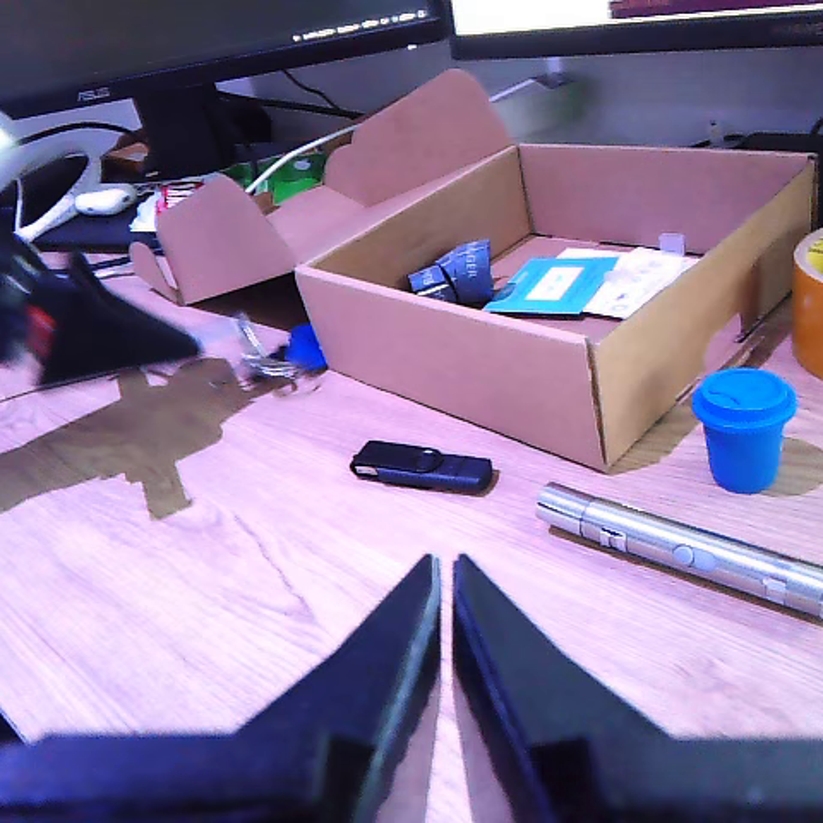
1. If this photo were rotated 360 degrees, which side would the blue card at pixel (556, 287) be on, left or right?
Right
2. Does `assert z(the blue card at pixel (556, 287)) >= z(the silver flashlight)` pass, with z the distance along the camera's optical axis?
Yes
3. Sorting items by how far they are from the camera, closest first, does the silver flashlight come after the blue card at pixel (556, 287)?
No
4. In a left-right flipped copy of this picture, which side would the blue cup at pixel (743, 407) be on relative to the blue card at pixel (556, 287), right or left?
Left
